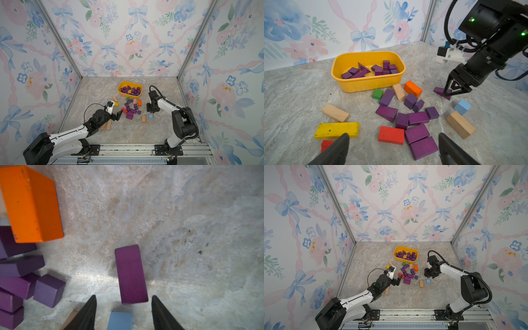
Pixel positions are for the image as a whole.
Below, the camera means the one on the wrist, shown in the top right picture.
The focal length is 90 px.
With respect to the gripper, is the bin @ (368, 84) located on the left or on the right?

left

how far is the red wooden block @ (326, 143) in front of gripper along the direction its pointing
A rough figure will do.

5 cm

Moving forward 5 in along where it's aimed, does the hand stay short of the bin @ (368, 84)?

yes

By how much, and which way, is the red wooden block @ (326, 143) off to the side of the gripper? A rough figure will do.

13 cm left

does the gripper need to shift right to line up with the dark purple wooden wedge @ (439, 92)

yes

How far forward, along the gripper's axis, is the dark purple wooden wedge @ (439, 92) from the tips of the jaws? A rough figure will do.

23 cm

